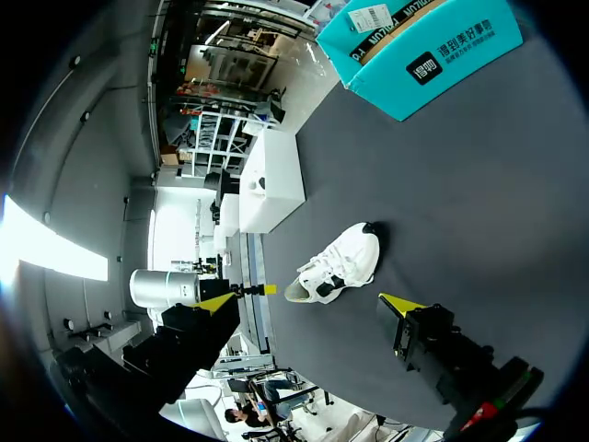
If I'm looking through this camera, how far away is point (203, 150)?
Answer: It's roughly 345.5cm from the lens.
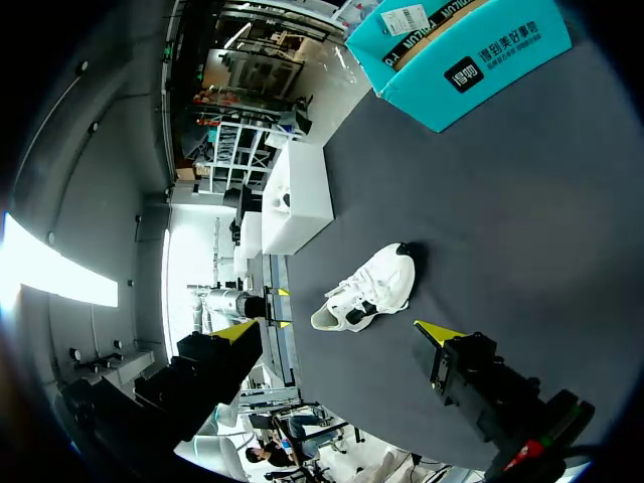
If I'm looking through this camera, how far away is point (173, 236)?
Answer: It's roughly 385.2cm from the lens.
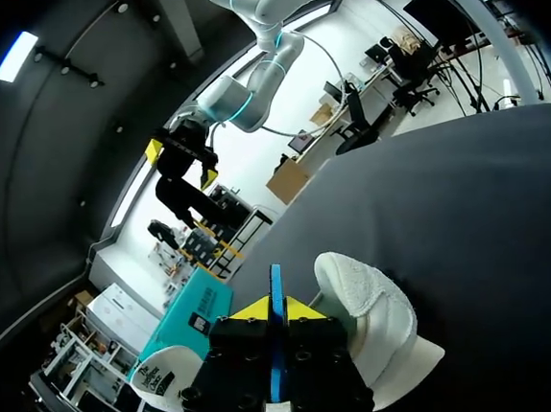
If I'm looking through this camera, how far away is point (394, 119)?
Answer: It's roughly 285.8cm from the lens.
